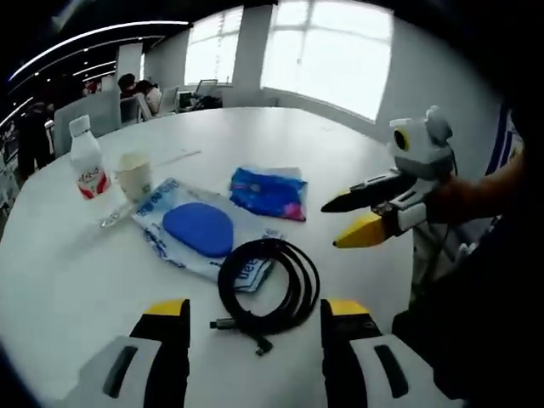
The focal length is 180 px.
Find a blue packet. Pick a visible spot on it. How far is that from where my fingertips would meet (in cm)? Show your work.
Where the fingertips would meet: pixel (260, 285), depth ≈ 12.4 cm
Blue packet: pixel (265, 195), depth ≈ 30.3 cm
Ahead = object depth - fingertip depth = 30.3 - 12.4 = 17.9 cm
Right of the fingertips ≈ 0.6 cm
Down from the fingertips ≈ -8.6 cm
Straight-line distance = √(ahead² + right² + down²) = √(17.9² + 0.6² + (-8.6)²) = 19.9 cm
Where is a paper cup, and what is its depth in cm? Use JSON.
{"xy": [133, 173], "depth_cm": 20.6}
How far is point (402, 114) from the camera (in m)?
1.280
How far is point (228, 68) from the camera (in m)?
2.624
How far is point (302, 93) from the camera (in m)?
2.213
